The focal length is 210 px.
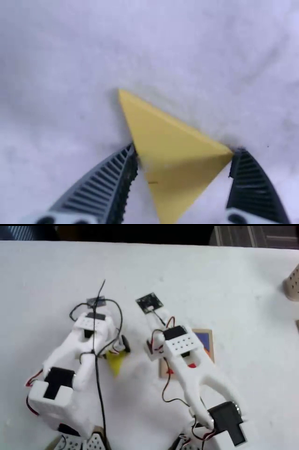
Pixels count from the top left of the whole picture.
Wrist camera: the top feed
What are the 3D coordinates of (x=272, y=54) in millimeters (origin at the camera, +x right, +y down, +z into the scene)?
(56, -26, 96)

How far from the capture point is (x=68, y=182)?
12.8cm

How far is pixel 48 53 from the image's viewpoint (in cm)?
9.6

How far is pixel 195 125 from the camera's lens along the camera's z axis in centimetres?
11.1

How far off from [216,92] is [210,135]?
2.4cm

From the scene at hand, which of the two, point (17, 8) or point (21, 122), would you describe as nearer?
point (17, 8)

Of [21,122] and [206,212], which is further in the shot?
[206,212]

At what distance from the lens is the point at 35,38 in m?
0.094

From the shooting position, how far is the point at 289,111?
10.8 centimetres

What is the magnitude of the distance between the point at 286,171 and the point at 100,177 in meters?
0.107

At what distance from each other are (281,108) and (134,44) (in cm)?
8.0

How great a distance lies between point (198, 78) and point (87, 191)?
2.79 inches

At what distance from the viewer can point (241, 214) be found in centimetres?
7.5

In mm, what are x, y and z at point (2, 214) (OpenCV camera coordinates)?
(-99, 69, 141)

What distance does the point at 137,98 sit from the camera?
0.104m

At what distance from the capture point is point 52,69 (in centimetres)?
9.9

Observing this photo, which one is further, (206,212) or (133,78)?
(206,212)

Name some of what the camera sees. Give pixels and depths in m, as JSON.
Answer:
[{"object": "yellow triangle", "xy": [175, 165], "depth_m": 0.114}]
